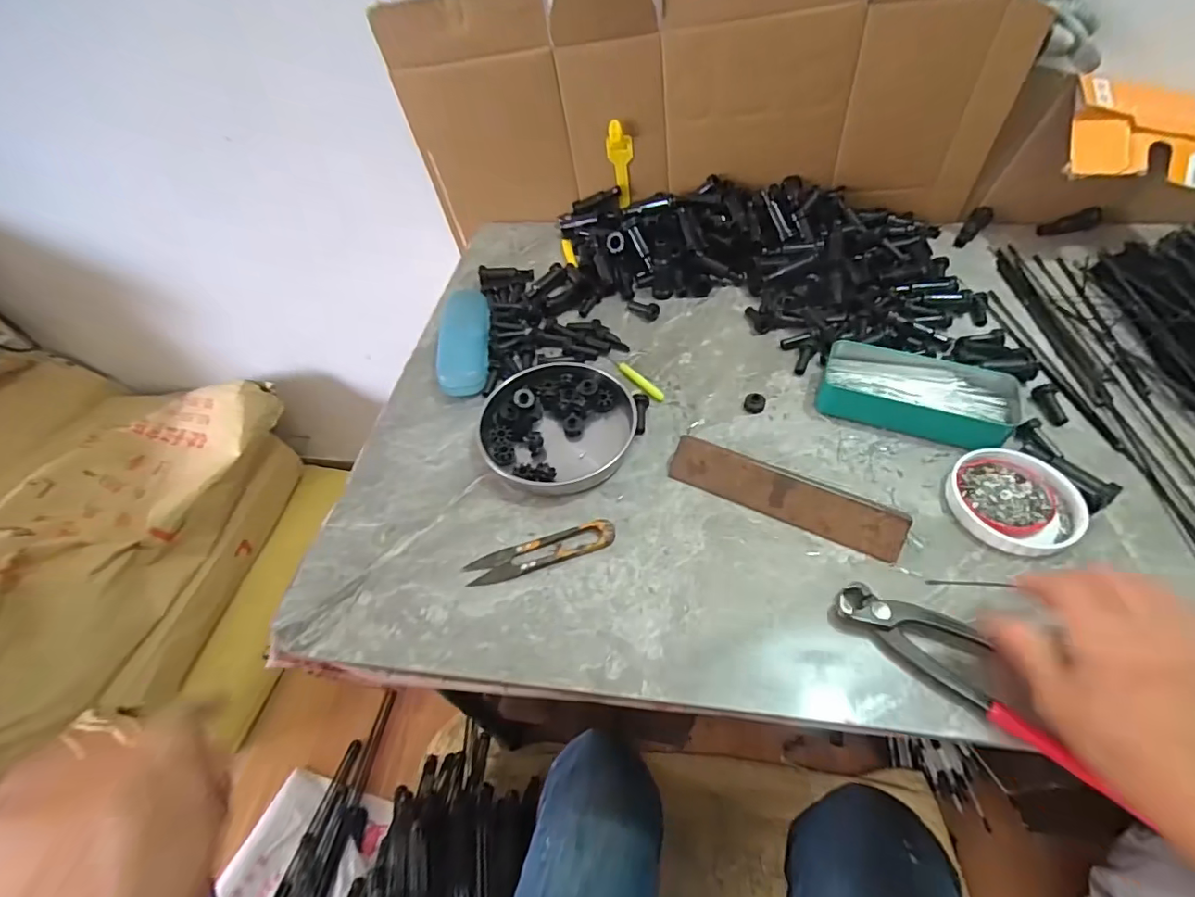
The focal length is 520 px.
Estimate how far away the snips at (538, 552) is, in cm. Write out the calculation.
Opposite edges: (467, 584), (615, 534)
Physical size ≈ 12.0 cm
Size in pixels = √((615 − 467)² + (584 − 534)²) = 156 px
Depth = focal length × physical size ÷ size in pixels = 520 × 12.0 ÷ 156 = 40.0 cm
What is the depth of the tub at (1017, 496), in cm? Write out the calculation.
Opposite edges: (949, 471), (1082, 537)
Physical size ≈ 11.6 cm
Size in pixels = √((1082 − 949)² + (537 − 471)²) = 148 px
Depth = focal length × physical size ÷ size in pixels = 520 × 11.6 ÷ 148 = 40.8 cm
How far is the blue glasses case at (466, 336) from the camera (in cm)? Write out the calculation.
Opposite edges: (464, 289), (461, 398)
Physical size ≈ 11.6 cm
Size in pixels = √((464 − 461)² + (398 − 289)²) = 109 px
Depth = focal length × physical size ÷ size in pixels = 520 × 11.6 ÷ 109 = 55.3 cm
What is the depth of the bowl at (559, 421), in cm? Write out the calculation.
Opposite edges: (478, 427), (640, 427)
Physical size ≈ 14.7 cm
Size in pixels = 640 − 478 = 162 px
Depth = focal length × physical size ÷ size in pixels = 520 × 14.7 ÷ 162 = 47.2 cm
